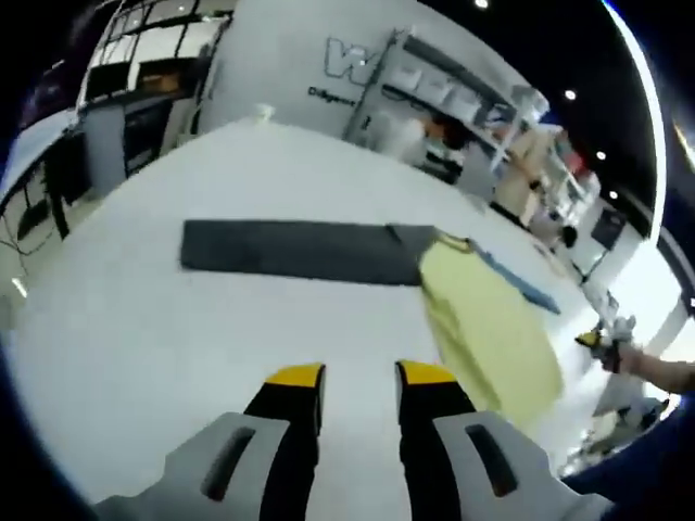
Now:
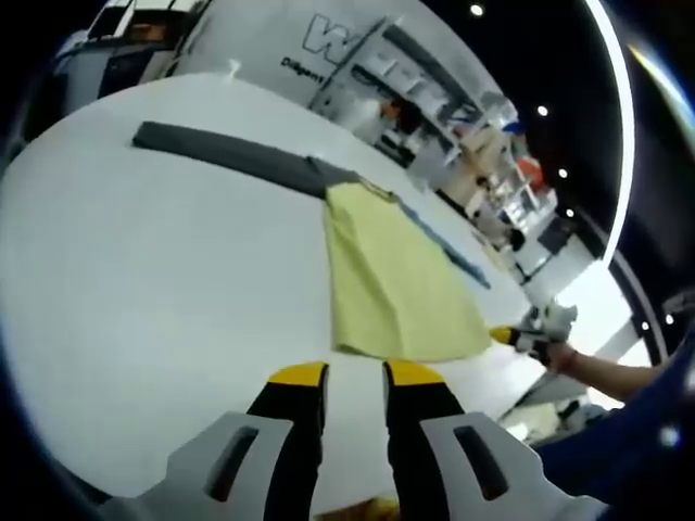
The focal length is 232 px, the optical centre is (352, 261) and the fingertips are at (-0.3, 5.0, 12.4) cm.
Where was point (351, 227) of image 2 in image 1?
[454, 317]
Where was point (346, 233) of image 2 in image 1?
[454, 330]
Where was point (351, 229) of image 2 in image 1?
[455, 321]
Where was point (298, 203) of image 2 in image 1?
[394, 300]
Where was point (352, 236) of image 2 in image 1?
[459, 331]
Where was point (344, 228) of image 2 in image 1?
[449, 322]
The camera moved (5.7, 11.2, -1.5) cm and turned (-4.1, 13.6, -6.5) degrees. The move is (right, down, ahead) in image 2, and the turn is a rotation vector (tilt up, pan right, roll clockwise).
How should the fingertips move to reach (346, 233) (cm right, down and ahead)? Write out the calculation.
In image 1: (454, 330)
Lens distortion: too large to triangulate
Depth ≈ 29.7 cm
Right of the camera = (x - centre x) * depth / focal length = (346 - 352) * 29.7 / 232 = -0.8 cm
Down from the camera = (y - centre y) * depth / focal length = (233 - 261) * 29.7 / 232 = -3.6 cm
From the fingertips = (right, down, depth) - fingertips = (-0.8, -3.6, 29.7) - (-0.3, 5.0, 12.4) = (-0.5, -8.6, 17.3) cm
Is that point where the fingertips would close? no
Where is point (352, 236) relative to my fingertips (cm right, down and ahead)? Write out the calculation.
In image 1: (459, 331)
Lens distortion: too large to triangulate
Depth ≈ 29.8 cm
Right of the camera = (x - centre x) * depth / focal length = (352 - 352) * 29.8 / 232 = 0.0 cm
Down from the camera = (y - centre y) * depth / focal length = (236 - 261) * 29.8 / 232 = -3.2 cm
From the fingertips = (right, down, depth) - fingertips = (0.0, -3.2, 29.8) - (-0.3, 5.0, 12.4) = (0.3, -8.2, 17.4) cm
Is that point where the fingertips would close? no
